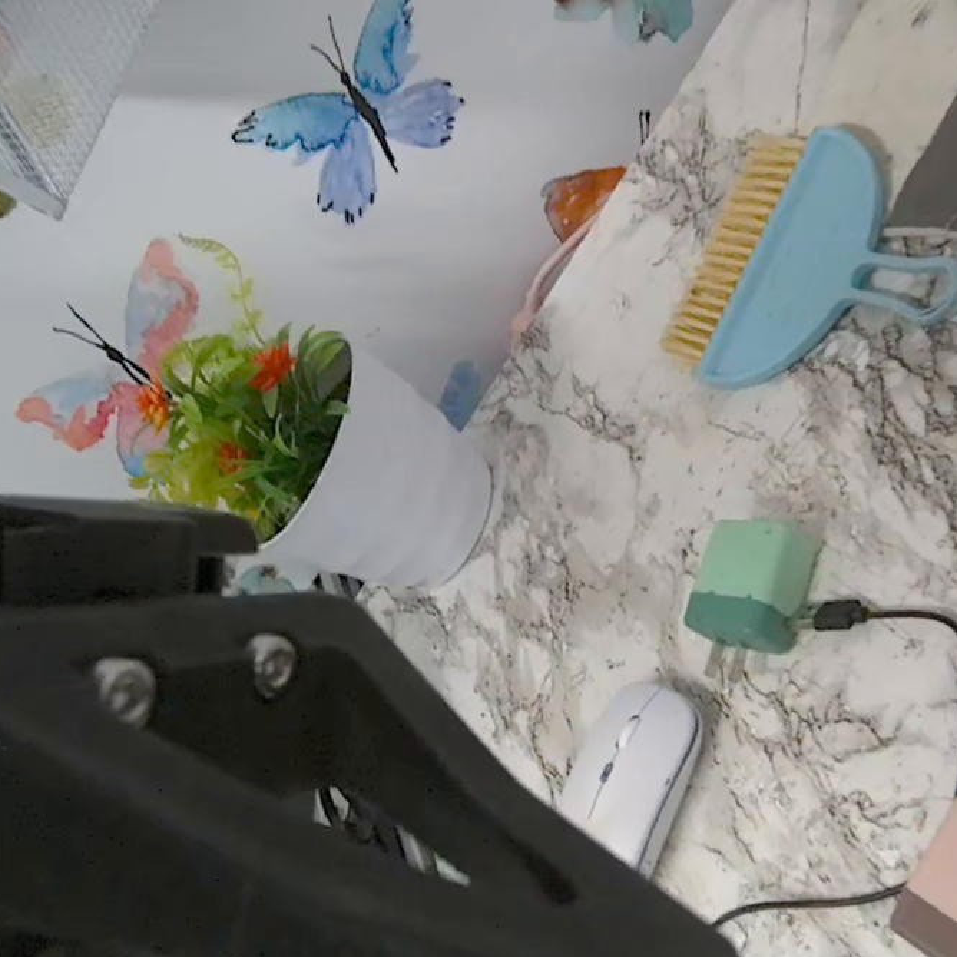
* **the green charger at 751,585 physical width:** 0.045 m
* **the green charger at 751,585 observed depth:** 0.378 m
